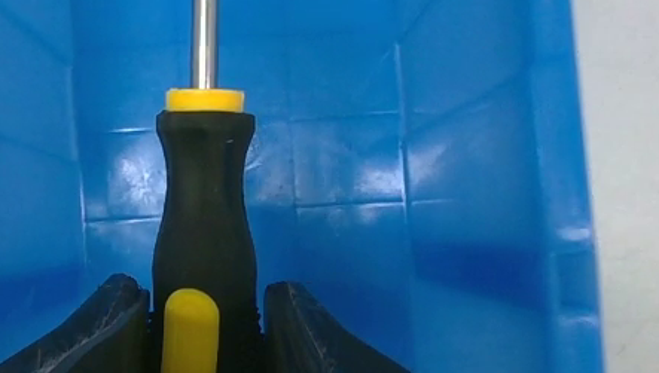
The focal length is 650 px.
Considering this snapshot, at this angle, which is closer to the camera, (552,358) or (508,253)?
(552,358)

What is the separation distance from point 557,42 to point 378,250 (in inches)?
4.69

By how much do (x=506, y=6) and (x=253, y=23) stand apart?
11.6cm

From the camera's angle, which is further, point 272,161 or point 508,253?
point 272,161

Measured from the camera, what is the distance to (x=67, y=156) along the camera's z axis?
0.749 feet

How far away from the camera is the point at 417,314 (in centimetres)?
24.9

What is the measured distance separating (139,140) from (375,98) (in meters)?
0.09

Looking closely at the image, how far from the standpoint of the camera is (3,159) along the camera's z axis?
0.17 meters

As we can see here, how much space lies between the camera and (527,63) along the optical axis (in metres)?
0.15

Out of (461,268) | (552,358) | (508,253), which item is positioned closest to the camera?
(552,358)

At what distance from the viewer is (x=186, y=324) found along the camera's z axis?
4.77 inches

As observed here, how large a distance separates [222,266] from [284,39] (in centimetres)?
14.7

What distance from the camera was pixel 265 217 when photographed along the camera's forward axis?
24.7 cm

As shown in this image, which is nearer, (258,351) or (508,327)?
(258,351)

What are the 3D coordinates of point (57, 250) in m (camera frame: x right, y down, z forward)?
(-0.092, 0.022, 0.206)

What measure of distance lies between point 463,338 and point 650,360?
10.5 centimetres

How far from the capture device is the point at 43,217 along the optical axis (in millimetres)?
197

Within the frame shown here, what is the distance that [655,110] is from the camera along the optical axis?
0.27m

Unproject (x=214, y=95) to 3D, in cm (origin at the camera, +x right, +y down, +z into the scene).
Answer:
(-2.1, -1.7, 11.7)

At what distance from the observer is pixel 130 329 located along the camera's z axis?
11.2 cm

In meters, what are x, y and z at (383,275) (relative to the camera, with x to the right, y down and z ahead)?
(0.019, 0.034, 0.251)

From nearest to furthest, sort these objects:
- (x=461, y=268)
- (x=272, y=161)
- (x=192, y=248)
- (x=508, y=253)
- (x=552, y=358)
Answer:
(x=192, y=248), (x=552, y=358), (x=508, y=253), (x=461, y=268), (x=272, y=161)

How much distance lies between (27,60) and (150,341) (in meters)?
0.11
